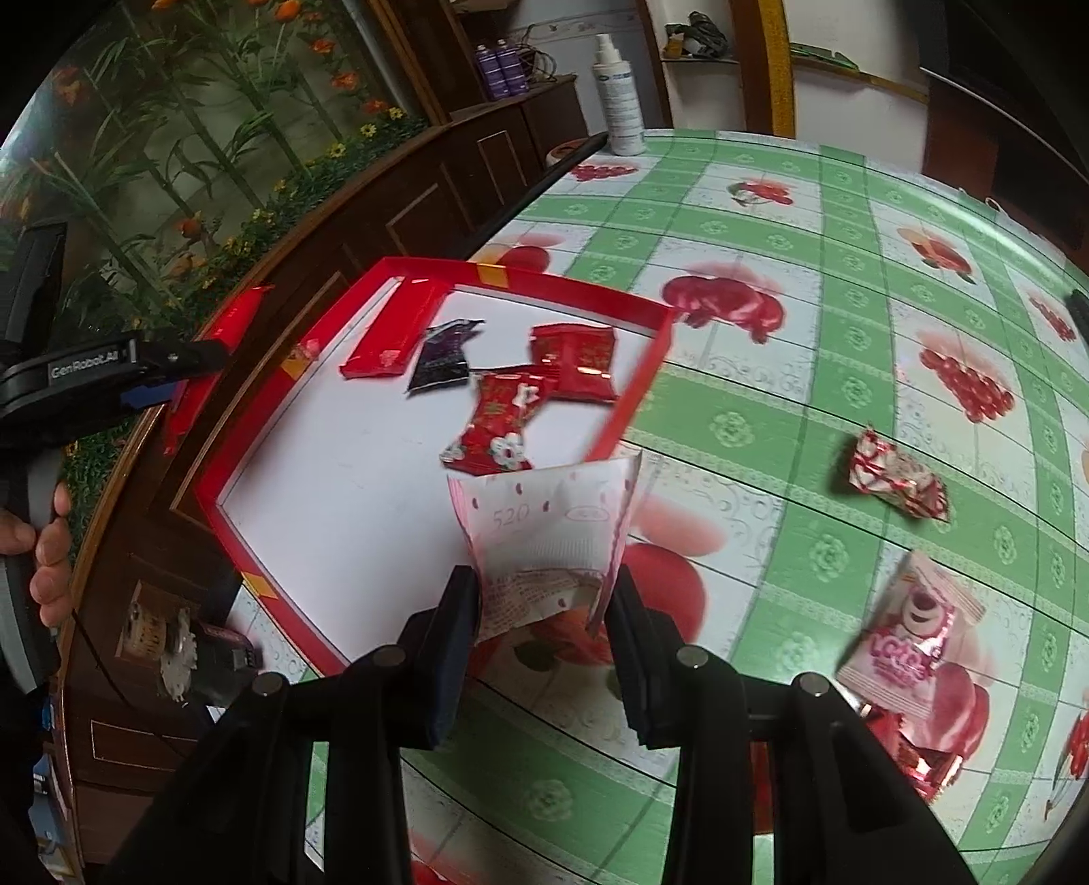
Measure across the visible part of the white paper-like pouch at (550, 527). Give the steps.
Actual span ≈ 4.2 cm
Edges: (544, 468), (560, 612)
Apparent span = √((560 − 544)² + (612 − 468)²) = 145 px
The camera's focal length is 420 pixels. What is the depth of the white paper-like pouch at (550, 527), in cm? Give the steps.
Distance = focal length × actual span ÷ apparent span = 420 × 4.2 ÷ 145 = 12.2 cm
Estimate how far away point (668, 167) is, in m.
0.365
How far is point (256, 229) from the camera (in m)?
0.655
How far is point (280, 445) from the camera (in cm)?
27.9
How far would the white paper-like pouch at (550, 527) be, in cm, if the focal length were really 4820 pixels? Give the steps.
Distance = focal length × actual span ÷ apparent span = 4820 × 4.2 ÷ 145 = 139.6 cm
